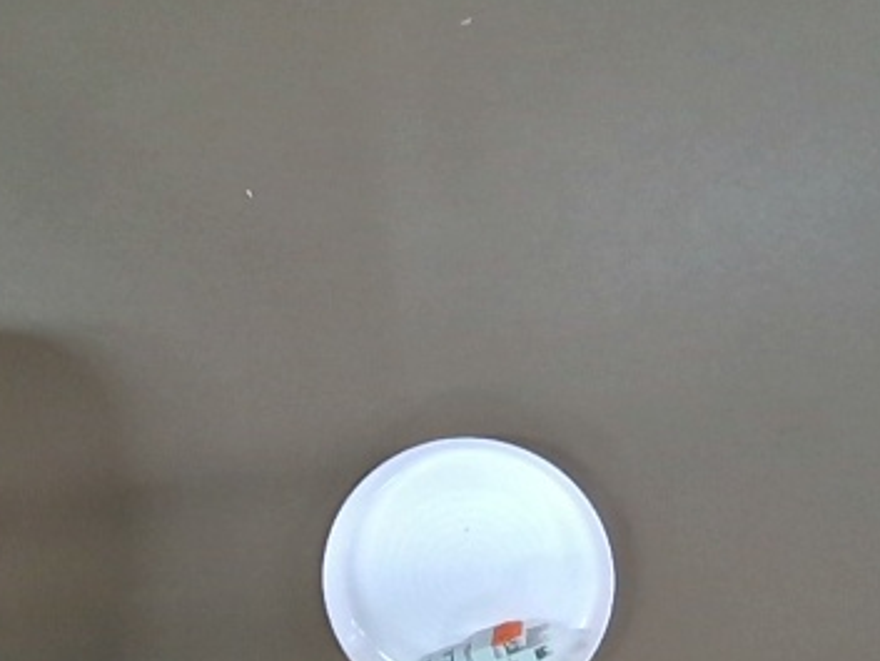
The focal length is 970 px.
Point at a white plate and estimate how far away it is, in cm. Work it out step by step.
Pixel: (462, 537)
Edge pixels: (325, 579), (612, 579)
Apparent size = 612 - 325 = 287 px
Physical size ≈ 18.1 cm
Depth = focal length * physical size / apparent size = 970 * 18.1 / 287 = 61.2 cm
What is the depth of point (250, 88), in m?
0.581
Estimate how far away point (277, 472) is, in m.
0.620
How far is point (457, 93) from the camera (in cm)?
57.8
